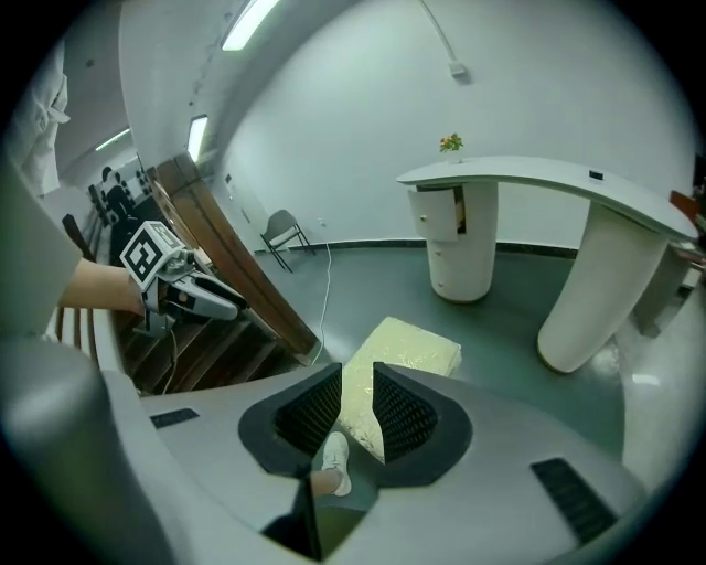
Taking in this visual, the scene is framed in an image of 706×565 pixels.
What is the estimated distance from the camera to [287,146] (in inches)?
60.17

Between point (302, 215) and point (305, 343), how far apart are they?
1.865 m

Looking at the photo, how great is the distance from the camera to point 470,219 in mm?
613

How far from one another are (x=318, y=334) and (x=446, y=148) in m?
1.416

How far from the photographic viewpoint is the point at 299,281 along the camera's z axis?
1.998 meters

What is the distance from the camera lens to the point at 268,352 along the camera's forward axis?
1.000 meters

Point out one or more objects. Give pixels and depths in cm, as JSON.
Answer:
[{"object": "cushion", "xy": [404, 353], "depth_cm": 42.8}]

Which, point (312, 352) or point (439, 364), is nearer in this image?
point (439, 364)

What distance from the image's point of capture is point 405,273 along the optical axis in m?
1.411

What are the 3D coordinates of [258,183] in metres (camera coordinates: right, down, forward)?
(-1.554, -1.614, 2.267)

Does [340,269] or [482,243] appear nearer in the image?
[482,243]

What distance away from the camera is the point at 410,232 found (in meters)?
1.557

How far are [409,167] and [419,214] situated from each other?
0.759m

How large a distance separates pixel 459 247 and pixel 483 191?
27.6 centimetres

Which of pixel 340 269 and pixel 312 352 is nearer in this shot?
pixel 312 352

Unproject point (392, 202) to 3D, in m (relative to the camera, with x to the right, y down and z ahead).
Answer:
(0.350, -0.747, 1.443)

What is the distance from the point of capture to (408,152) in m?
1.052

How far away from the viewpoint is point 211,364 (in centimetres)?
87.3
